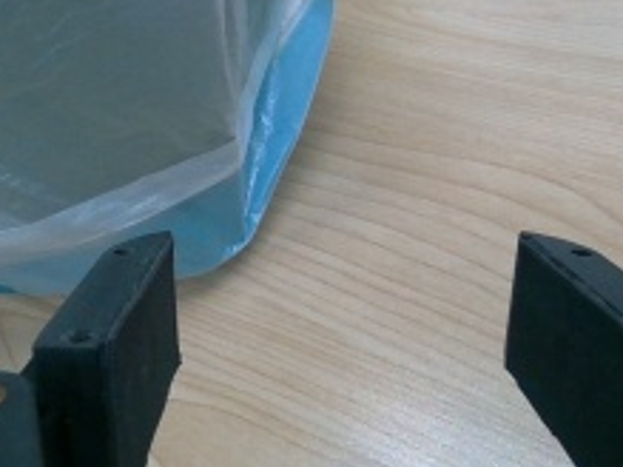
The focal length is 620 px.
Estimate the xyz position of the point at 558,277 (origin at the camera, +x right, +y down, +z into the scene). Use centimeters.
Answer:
(3.5, 0.6, 8.8)

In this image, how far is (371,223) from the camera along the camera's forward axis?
0.689ft

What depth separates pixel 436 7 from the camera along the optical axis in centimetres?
30.9

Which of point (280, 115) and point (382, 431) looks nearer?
point (382, 431)

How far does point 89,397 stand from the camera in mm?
71

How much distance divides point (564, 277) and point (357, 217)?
128mm

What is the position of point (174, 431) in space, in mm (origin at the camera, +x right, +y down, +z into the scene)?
(-38, 54, 168)

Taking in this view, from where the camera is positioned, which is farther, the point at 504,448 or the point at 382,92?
the point at 382,92

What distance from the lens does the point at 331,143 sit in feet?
0.81

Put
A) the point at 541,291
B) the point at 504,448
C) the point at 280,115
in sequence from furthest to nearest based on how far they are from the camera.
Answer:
the point at 280,115 → the point at 504,448 → the point at 541,291

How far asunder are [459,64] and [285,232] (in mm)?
113

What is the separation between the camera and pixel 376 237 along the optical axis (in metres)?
0.20

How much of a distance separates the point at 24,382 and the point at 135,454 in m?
0.02

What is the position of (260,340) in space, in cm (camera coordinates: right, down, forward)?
(-1.5, 3.2, 18.5)

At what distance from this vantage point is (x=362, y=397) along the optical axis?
16.3 cm

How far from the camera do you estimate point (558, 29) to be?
0.27m

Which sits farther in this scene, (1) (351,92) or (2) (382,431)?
(1) (351,92)

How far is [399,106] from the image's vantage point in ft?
0.83

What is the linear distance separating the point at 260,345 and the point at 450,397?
0.06 meters

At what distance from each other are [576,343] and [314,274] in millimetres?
120

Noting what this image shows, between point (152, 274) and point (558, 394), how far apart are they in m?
0.06

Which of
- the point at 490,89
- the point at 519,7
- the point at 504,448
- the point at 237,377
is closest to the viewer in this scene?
the point at 504,448

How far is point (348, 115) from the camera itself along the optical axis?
25.8 centimetres
